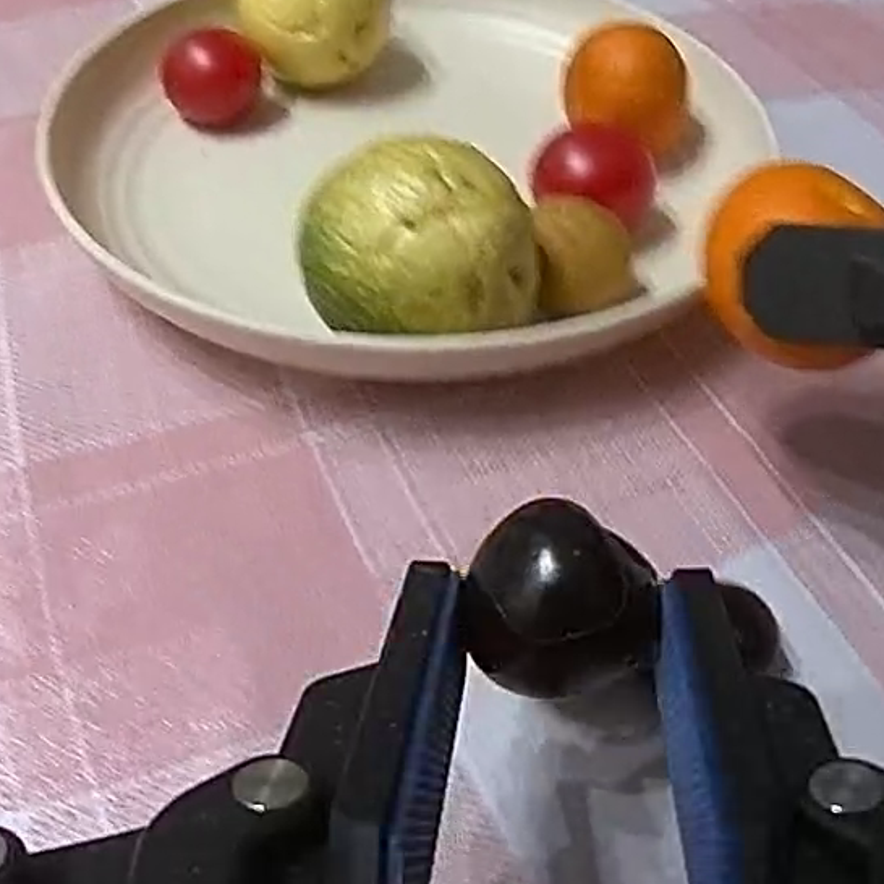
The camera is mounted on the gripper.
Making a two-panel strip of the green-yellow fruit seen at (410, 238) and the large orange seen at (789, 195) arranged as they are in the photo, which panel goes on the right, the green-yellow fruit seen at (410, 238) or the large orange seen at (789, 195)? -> the large orange
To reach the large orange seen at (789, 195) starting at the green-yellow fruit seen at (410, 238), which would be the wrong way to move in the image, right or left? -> left
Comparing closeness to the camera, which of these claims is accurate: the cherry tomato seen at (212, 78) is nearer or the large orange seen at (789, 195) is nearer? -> the large orange is nearer
